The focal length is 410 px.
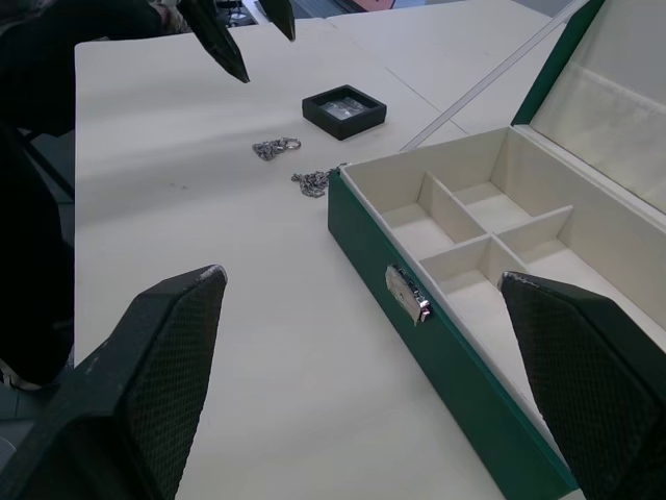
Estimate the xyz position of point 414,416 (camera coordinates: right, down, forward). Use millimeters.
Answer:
(46, 94, 226)

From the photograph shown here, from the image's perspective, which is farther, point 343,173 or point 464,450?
point 343,173

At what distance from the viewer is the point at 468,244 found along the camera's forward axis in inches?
10.69

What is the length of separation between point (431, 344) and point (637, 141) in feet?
0.677

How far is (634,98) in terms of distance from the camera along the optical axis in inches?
10.75

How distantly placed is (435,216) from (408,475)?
19.8 cm

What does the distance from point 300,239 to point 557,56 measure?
243 mm

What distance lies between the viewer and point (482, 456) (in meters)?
0.208

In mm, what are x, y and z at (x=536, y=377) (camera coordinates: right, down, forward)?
(44, 28, 87)

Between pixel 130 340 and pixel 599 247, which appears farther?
pixel 599 247

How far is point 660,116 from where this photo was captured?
0.261 metres

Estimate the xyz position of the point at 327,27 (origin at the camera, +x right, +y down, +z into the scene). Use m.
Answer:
(-0.009, -0.370, 0.673)

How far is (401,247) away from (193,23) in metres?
0.230

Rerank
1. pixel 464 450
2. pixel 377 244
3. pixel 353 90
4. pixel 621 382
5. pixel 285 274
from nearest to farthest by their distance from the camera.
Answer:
pixel 621 382 → pixel 464 450 → pixel 377 244 → pixel 285 274 → pixel 353 90

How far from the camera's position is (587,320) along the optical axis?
0.071 meters

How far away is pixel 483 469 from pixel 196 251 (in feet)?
0.781

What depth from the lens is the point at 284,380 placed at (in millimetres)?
238

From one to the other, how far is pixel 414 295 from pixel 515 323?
0.121m

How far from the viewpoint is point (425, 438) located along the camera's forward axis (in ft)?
0.715

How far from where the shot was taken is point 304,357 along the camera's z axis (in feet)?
0.820

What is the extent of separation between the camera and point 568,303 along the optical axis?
0.076m

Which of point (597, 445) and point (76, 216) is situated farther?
point (76, 216)

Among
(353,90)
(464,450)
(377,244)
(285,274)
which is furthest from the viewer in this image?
(353,90)
